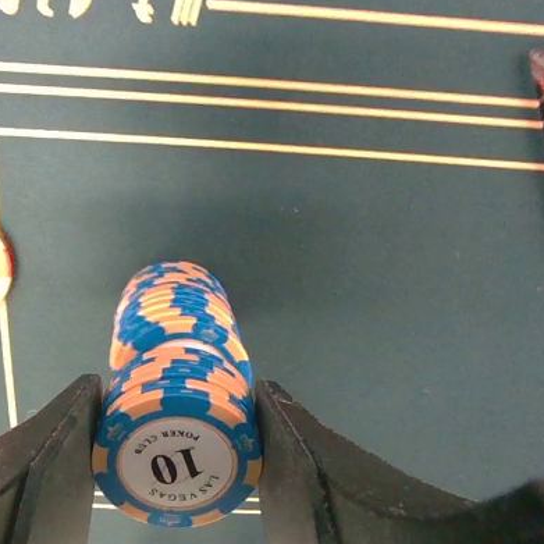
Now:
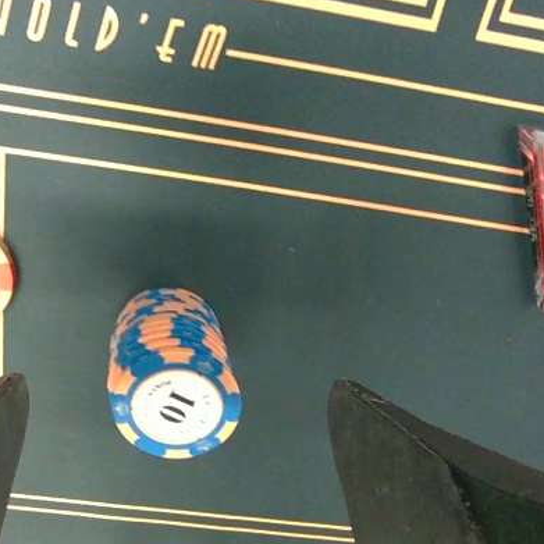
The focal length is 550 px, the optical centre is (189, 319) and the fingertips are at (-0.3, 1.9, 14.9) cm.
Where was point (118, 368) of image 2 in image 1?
[119, 343]
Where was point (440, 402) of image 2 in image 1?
[469, 364]
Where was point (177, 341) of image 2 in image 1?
[178, 311]
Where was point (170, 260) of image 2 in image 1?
[170, 233]
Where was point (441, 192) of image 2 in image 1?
[453, 134]
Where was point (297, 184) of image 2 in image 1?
[297, 139]
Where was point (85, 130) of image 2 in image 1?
[68, 102]
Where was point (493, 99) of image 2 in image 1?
[500, 25]
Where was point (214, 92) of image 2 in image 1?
[199, 48]
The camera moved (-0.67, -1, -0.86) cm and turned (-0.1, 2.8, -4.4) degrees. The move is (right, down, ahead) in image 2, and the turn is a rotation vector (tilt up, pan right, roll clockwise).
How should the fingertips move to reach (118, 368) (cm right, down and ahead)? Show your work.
Match in image 1: (119, 343)
Lens distortion: small
Corrected for the turn = (119, 343) rotated by (0.1, -2.8, 4.4) degrees = (90, 336)
Shift in y = 336 - 368 = -32 px
Pixels from centre = 336 - 319 = 17 px
Depth = (focal length * move down - pixels from centre * move ahead) / shift = (550 * (-1) - 17 * (-0.86)) / (-32) = (-550 - (-14.62)) / (-32) = -535.38 / (-32) = 16.7 cm
Right of the camera = (x - centre x) * depth / focal length = (118 - 189) * 16.7 / 550 = -2.2 cm
Down from the camera = (y - centre y) * depth / focal length = (368 - 319) * 16.7 / 550 = 1.5 cm
From the fingertips = (right, down, depth) - fingertips = (-2.2, 1.5, 16.7) - (-0.3, 1.9, 14.9) = (-1.9, -0.4, 1.8) cm
Would the fingertips close on that exact spot? maybe
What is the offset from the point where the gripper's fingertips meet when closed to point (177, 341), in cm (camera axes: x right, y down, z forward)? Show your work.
Match in image 1: (178, 311)
Lens distortion: small
Corrected for the turn = (178, 311) rotated by (0.1, -2.8, 4.4) degrees = (152, 308)
Shift in y = 308 - 341 = -33 px
Pixels from centre = 308 - 319 = -11 px
Depth = (focal length * move down - pixels from centre * move ahead) / shift = (550 * (-1) - (-11) * (-0.86)) / (-33) = (-550 - 9.46) / (-33) = -559.46 / (-33) = 17.0 cm
Right of the camera = (x - centre x) * depth / focal length = (177 - 189) * 17.0 / 550 = -0.4 cm
Down from the camera = (y - centre y) * depth / focal length = (341 - 319) * 17.0 / 550 = 0.7 cm
From the fingertips = (right, down, depth) - fingertips = (-0.4, 0.7, 17.0) - (-0.3, 1.9, 14.9) = (-0.1, -1.2, 2.1) cm
Would the fingertips close on that exact spot? no
